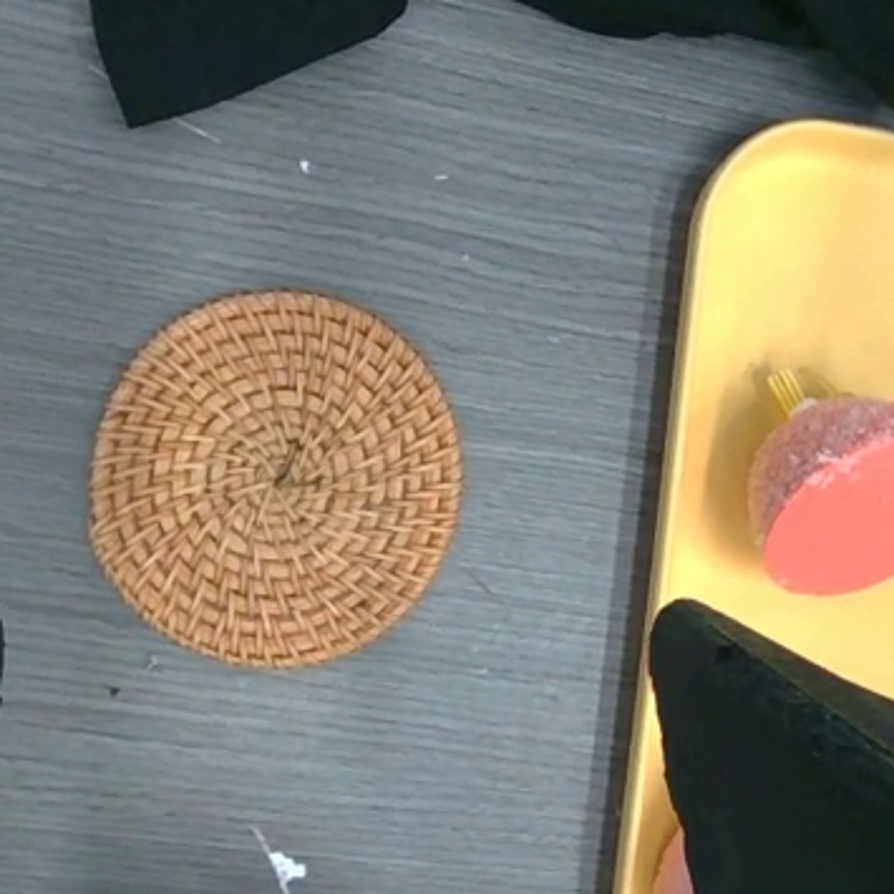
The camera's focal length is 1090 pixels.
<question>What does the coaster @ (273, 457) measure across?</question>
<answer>9.6 cm</answer>
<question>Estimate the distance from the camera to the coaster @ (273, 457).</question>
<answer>28.3 cm</answer>
